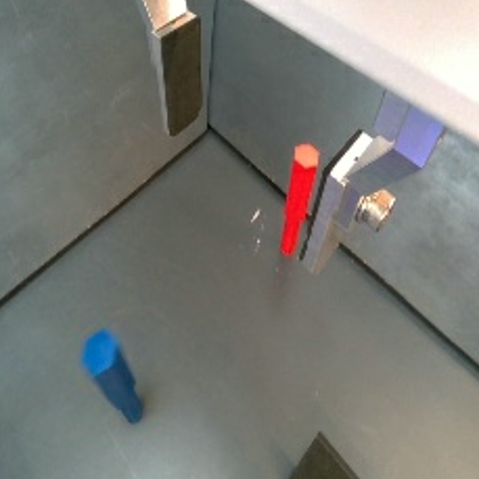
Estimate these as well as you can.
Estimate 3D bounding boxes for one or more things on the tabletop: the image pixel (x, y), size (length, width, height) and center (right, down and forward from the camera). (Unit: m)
1. blue plastic peg: [103, 358]; [0.020, 0.019, 0.100]; [-0.086, 0.083, 0.233] m

